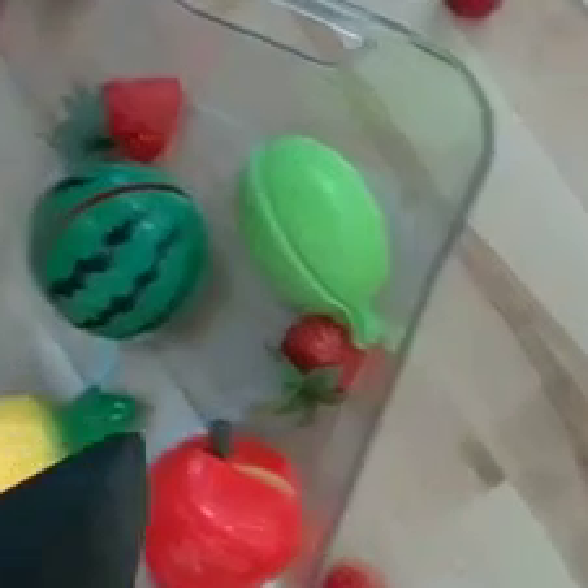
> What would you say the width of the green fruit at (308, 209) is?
Looks like 1.9 inches.
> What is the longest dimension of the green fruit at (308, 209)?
close to 3.1 inches
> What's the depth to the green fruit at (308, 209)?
Its depth is about 11.7 inches.
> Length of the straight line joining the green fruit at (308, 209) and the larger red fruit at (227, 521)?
Just about 4.3 inches.
